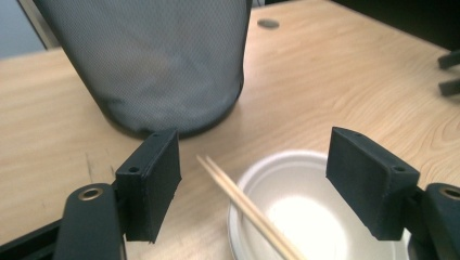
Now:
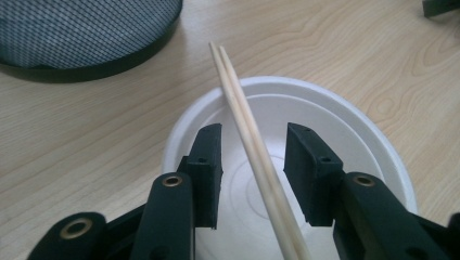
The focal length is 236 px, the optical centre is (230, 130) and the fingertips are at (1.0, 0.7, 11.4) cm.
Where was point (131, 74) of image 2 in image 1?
[204, 137]
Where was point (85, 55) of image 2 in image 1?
[175, 125]
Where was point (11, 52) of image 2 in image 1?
[131, 120]
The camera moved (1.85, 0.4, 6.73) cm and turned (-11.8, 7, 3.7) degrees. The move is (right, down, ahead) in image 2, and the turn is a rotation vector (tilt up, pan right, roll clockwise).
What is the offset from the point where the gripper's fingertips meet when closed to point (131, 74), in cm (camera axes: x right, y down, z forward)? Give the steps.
Same point in image 1: (204, 137)
Lens distortion: small
Without the rotation = (204, 137) rotated by (11.8, -7, -3.7) degrees = (172, 90)
Parallax in x = 172 - 131 = 41 px
Pixels from centre = 172 - 230 = -58 px
Depth = (focal length * move right - pixels from centre * move ahead) / parallax = (236 * 1.85 - (-58) * 6.73) / 41 = (436.6 - (-390.34)) / 41 = 826.94 / 41 = 20.2 cm
Right of the camera = (x - centre x) * depth / focal length = (131 - 230) * 20.2 / 236 = -8.5 cm
Down from the camera = (y - centre y) * depth / focal length = (74 - 130) * 20.2 / 236 = -4.8 cm
Offset = (right, down, depth) - fingertips = (-8.5, -4.8, 20.2) - (1.0, 0.7, 11.4) = (-9.5, -5.5, 8.8) cm
If I closed now, would that point be between the fingertips? no
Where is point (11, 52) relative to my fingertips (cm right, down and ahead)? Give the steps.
Same point in image 1: (131, 120)
Lens distortion: small
Without the rotation = (131, 120) rotated by (11.8, -7, -3.7) degrees = (89, 76)
Parallax in x = 89 - 11 = 78 px
Pixels from centre = 89 - 230 = -141 px
Depth = (focal length * move right - pixels from centre * move ahead) / parallax = (236 * 1.85 - (-141) * 6.73) / 78 = (436.6 - (-948.93)) / 78 = 1385.53 / 78 = 17.8 cm
Right of the camera ~ -16.7 cm
Down from the camera ~ -5.9 cm
Offset = (right, down, depth) - fingertips = (-16.7, -5.9, 17.8) - (1.0, 0.7, 11.4) = (-17.7, -6.6, 6.4) cm
If I closed now, would that point be between the fingertips? no
